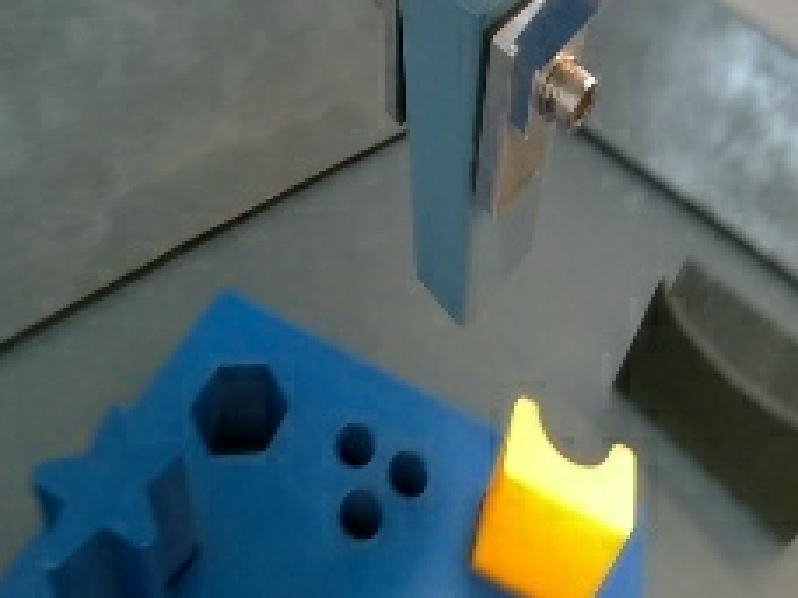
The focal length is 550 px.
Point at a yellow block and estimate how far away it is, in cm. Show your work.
Position in the image: (551, 529)
Opposite edges: (512, 590), (577, 462)
Span in pixels = √((577 - 512)² + (590 - 462)²) = 144 px
Actual span ≈ 5.3 cm
Distance from the camera = focal length · actual span / span in pixels = 550 · 5.3 / 144 = 20.2 cm
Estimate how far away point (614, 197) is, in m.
0.525
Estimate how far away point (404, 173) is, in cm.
48.4
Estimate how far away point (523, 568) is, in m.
0.218
